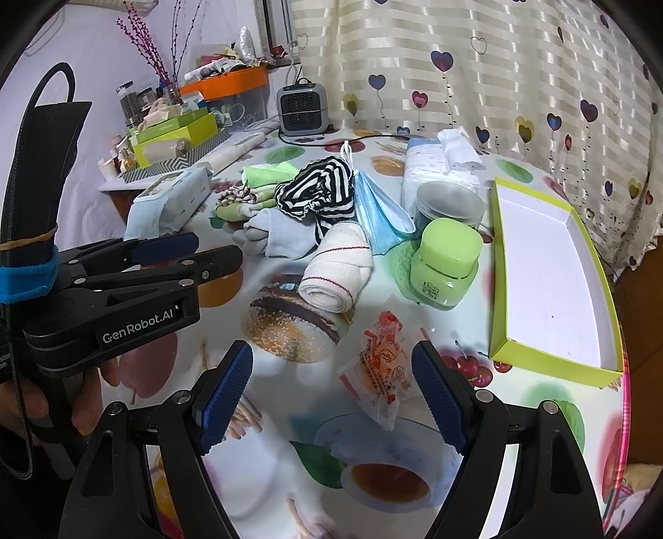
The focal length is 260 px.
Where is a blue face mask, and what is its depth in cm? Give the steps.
Pixel: (381, 209)
Opposite edges: (360, 170), (396, 245)
Size in the image = sqrt((396 - 360)**2 + (245 - 170)**2) = 83 px
Physical size ~ 8.4 cm
Depth = focal length * physical size / size in the image = 260 * 8.4 / 83 = 26.3 cm
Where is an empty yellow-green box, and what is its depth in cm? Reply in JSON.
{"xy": [546, 270], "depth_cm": 21.6}
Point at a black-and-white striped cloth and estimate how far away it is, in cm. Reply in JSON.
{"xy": [321, 189], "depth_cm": 22.8}
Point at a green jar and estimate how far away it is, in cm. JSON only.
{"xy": [448, 261], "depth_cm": 16.8}
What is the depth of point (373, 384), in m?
0.146
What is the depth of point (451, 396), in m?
0.072
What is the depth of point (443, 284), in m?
0.181
